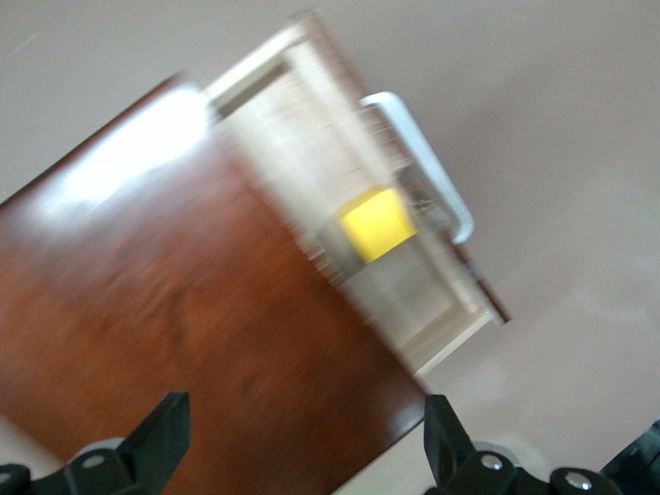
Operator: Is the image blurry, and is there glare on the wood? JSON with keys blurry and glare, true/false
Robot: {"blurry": true, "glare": true}
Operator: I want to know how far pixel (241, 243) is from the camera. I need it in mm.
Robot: 295 millimeters or so.
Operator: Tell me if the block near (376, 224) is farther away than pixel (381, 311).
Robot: no
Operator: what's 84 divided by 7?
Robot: It's 12
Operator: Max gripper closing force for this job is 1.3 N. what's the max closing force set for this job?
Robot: The max closing force is set to 1.3 N.
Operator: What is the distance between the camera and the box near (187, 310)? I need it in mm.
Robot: The box near (187, 310) sits about 296 millimeters away.
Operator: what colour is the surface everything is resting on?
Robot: Light greyish beige
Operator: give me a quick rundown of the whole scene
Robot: A glossy reddish-brown wooden cabinet sits at an angle on a pale surface with its drawer pulled open. A yellow block is inside the drawer, and a light-coloured handle is on the drawer front. Black gripper fingers show along the bottom edge.
